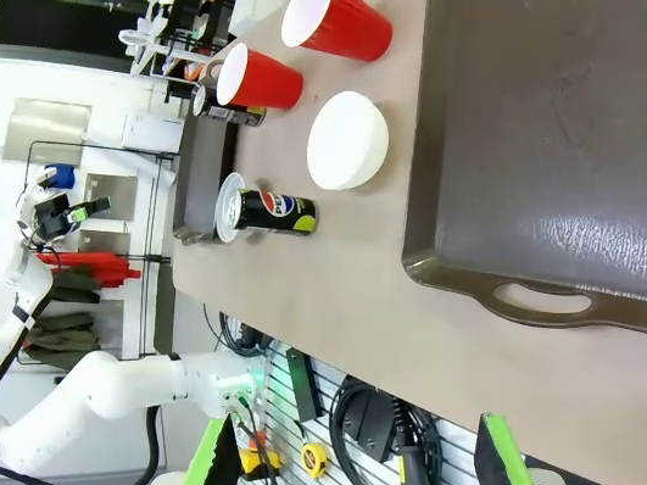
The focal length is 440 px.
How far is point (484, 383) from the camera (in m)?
0.38
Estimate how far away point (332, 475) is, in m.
0.78
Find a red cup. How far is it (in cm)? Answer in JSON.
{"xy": [338, 27], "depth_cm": 41.6}
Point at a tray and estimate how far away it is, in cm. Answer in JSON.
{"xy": [570, 173], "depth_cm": 30.5}
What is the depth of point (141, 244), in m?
3.79
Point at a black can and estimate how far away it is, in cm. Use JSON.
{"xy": [265, 210], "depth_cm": 52.2}
